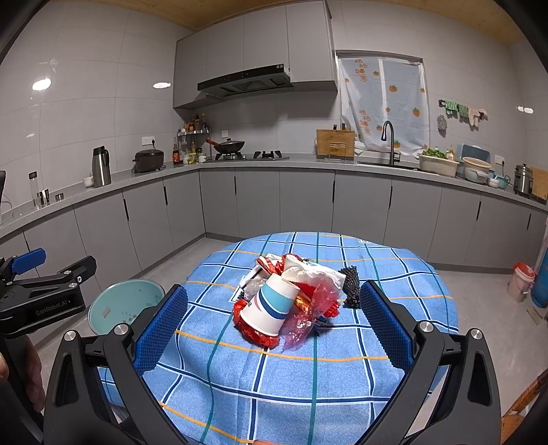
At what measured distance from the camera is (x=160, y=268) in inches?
63.22

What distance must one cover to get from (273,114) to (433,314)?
7.208 ft

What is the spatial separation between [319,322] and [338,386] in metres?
0.128

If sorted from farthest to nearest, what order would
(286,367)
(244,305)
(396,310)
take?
(244,305) → (286,367) → (396,310)

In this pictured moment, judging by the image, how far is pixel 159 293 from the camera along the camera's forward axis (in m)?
0.464

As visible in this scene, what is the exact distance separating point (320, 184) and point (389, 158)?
86.4 cm

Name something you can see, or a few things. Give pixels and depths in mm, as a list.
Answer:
- teal bin (120, 308): 455 mm
- table (412, 285): 406 mm
- paper cup (267, 310): 302 mm

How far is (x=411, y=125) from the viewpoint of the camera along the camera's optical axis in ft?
5.212

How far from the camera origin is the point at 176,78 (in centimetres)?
188.0

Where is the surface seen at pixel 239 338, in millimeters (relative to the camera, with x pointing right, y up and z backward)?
(-53, -191, -314)

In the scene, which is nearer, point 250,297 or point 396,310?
point 396,310

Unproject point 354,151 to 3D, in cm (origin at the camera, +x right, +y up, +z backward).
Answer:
(76.5, 67.0, -176.4)

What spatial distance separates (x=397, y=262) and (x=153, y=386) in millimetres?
619

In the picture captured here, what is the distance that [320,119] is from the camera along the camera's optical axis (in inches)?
73.38

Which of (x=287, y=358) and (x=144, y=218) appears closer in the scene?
(x=287, y=358)

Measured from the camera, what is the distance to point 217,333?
0.320m

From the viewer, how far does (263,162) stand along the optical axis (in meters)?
1.619

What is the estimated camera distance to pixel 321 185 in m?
1.531
